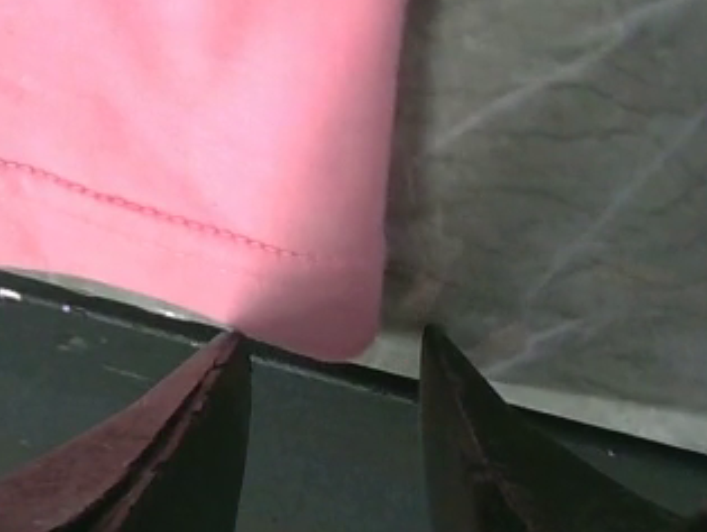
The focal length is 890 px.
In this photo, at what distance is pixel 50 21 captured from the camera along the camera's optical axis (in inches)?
4.51

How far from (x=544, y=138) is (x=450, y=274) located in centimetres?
3.2

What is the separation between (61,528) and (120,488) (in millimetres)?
14

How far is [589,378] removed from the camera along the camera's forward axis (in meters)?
0.142

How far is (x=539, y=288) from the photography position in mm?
130

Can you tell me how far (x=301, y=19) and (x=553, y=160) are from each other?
3.6 cm

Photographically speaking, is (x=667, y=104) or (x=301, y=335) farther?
(x=301, y=335)

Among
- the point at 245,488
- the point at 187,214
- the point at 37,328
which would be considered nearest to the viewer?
the point at 187,214

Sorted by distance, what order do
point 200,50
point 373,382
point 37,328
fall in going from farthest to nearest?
point 37,328 → point 373,382 → point 200,50

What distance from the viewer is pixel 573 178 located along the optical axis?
0.113 metres

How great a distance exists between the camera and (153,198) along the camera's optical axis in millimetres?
131

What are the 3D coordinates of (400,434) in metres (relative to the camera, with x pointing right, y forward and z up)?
(0.009, 0.172, -0.032)

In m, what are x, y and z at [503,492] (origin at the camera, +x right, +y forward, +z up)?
(0.014, 0.083, -0.021)

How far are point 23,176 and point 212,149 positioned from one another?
0.118 feet

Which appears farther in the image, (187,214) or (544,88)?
(187,214)

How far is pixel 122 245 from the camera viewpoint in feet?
0.460

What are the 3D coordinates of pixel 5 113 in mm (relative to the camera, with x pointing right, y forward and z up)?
(-51, 129, 22)

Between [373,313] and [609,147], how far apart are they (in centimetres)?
4.7

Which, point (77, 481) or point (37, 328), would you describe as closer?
point (77, 481)

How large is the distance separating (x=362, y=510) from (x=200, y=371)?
86 mm

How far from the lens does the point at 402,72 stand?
0.110 meters

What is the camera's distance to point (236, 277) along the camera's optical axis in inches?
5.36

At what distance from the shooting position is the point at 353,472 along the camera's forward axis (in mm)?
187
